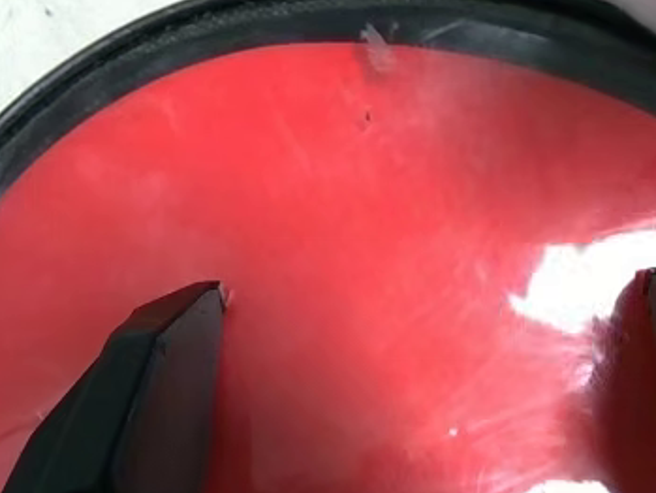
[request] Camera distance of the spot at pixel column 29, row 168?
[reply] roughly 13.6cm
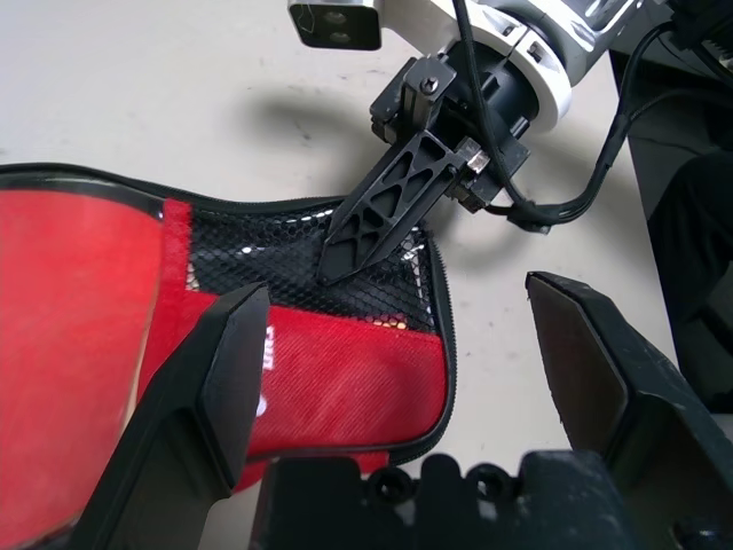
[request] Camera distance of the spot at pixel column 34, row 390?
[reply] roughly 16.6cm
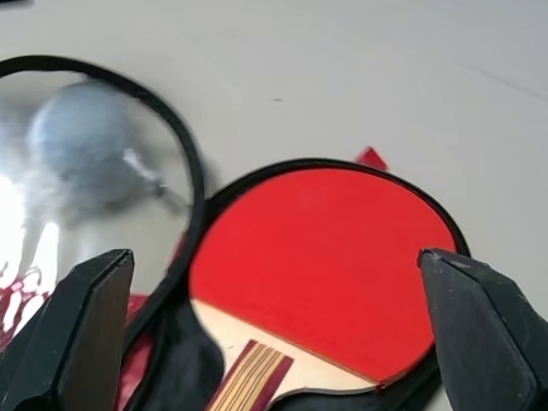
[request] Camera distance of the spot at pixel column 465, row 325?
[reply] roughly 10.1cm
